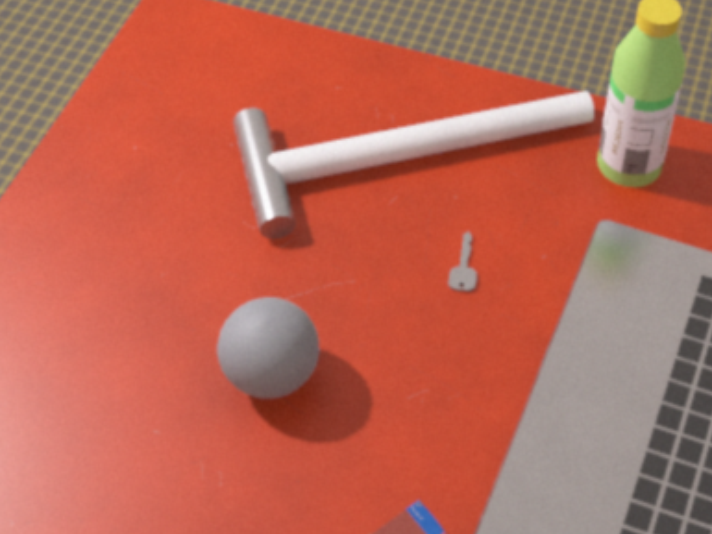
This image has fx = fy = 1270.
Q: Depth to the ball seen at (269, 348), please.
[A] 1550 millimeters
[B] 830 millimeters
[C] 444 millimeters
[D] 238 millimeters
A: [B]
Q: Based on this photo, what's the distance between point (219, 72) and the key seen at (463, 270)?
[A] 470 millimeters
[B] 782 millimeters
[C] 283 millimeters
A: [C]
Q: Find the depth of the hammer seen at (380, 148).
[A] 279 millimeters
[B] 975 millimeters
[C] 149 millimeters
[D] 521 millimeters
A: [B]
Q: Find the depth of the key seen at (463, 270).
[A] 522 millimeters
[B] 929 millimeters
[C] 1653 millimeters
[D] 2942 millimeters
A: [B]
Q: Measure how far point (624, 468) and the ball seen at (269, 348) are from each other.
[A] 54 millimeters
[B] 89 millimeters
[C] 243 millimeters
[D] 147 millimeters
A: [C]
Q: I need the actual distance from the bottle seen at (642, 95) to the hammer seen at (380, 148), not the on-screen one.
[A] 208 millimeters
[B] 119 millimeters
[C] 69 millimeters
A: [A]
